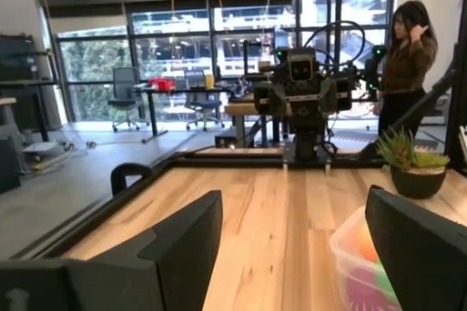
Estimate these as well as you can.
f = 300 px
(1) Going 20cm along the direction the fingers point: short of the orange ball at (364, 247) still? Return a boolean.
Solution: False
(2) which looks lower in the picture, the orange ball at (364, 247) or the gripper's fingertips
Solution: The orange ball at (364, 247) is lower in the picture.
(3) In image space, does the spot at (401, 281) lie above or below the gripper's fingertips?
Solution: In the camera image, the spot at (401, 281) is below the gripper's fingertips.
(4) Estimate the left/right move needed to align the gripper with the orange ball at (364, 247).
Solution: It comes to 3.9in to the right.
